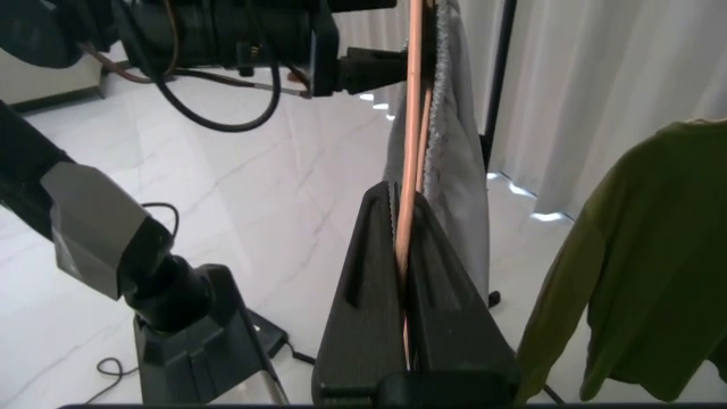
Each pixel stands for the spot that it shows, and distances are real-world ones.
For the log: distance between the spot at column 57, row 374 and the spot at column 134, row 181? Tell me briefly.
Estimated: 1.19 m.
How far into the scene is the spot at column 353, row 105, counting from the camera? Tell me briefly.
Its depth is about 2.61 m.
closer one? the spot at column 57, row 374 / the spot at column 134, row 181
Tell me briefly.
It's the spot at column 57, row 374.
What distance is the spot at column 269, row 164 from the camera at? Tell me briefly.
Roughly 2.13 m.
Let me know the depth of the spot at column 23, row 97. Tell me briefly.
Roughly 2.99 m from the viewpoint.
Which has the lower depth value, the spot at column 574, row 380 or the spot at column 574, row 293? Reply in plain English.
The spot at column 574, row 293, by the look of it.
